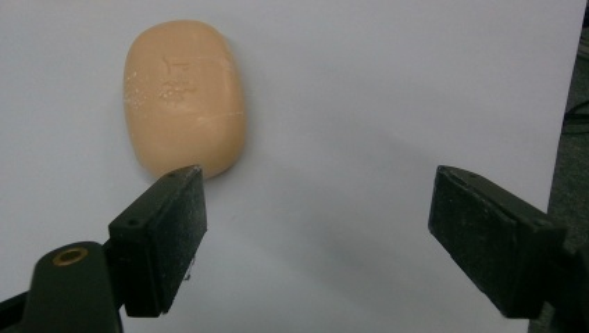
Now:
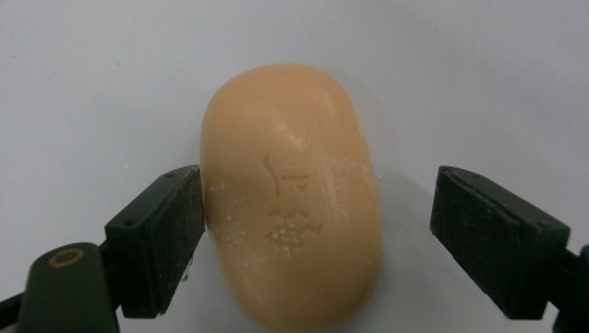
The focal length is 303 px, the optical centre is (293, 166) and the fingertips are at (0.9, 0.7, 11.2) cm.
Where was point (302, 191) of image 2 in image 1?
[185, 71]
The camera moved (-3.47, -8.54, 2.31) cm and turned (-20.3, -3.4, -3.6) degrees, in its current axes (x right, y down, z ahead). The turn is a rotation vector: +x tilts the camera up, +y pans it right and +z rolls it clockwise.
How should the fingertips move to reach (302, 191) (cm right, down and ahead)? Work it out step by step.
Match in image 1: (185, 71)
Lens distortion: small
With the camera's turn undone = (185, 71) rotated by (20.3, 3.4, 3.6) degrees = (196, -72)
Shift in y = -72 − 191 = -263 px
Pixels from centre = -72 − 166 = -238 px
Depth = (focal length × move down − pixels from centre × move ahead) ÷ shift = (303 × (-8.54) − (-238) × 2.31) ÷ (-263) = (-2587.62 − (-549.78)) ÷ (-263) = -2037.84 ÷ (-263) = 7.7 cm
Right of the camera = (x − centre x) × depth ÷ focal length = (302 − 293) × 7.7 ÷ 303 = 0.2 cm
Down from the camera = (y − centre y) × depth ÷ focal length = (191 − 166) × 7.7 ÷ 303 = 0.6 cm
From the fingertips = (right, down, depth) − fingertips = (0.2, 0.6, 7.7) − (0.9, 0.7, 11.2) = (-0.7, -0.1, -3.5) cm
Between the fingers? maybe
